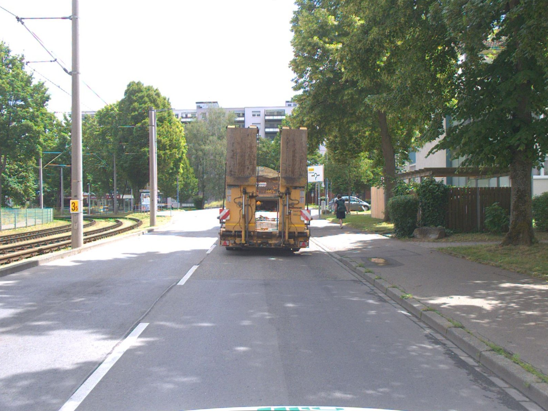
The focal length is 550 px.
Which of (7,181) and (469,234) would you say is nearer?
(469,234)

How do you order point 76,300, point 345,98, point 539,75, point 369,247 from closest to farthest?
1. point 76,300
2. point 539,75
3. point 369,247
4. point 345,98

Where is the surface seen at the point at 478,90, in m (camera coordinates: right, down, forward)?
(5.42, -2.89, 14.62)

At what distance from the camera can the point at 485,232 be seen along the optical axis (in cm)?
1925

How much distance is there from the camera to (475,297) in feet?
27.5

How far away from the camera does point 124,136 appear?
6412 cm

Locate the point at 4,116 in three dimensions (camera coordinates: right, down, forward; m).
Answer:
(-23.59, -7.44, 48.25)

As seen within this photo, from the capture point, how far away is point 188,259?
14.6 m

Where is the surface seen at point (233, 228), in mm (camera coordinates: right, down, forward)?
(-1093, 607, 15037)

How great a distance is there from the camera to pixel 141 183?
64.7m

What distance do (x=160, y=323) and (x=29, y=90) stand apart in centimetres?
4666

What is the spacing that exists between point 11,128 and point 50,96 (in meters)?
4.48

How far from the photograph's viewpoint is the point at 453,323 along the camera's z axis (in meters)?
6.80

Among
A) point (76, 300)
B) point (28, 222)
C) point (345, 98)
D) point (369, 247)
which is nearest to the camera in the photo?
point (76, 300)

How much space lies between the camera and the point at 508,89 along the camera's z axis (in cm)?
1339

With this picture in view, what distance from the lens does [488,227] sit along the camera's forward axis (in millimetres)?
19347

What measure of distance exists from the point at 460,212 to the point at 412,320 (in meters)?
13.5

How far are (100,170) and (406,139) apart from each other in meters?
54.7

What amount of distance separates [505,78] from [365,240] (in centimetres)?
778

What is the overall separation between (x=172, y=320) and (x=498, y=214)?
14.8 m

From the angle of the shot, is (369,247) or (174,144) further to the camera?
(174,144)

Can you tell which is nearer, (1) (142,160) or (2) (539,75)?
(2) (539,75)

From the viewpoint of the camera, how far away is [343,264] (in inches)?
549
